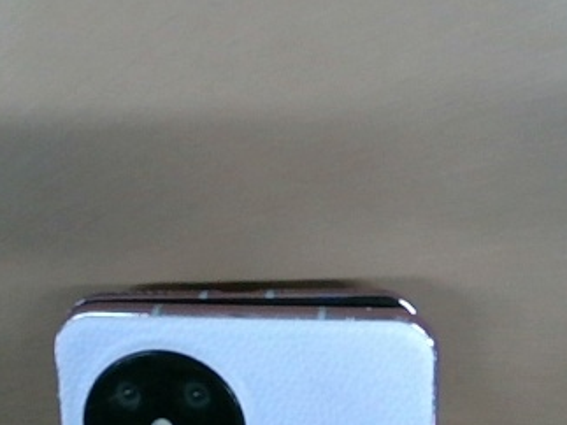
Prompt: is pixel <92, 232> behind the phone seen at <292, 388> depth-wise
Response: yep

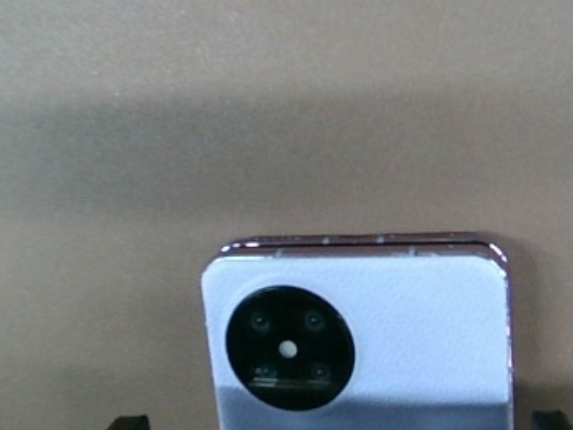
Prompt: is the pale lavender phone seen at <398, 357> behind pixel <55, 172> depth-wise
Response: nope

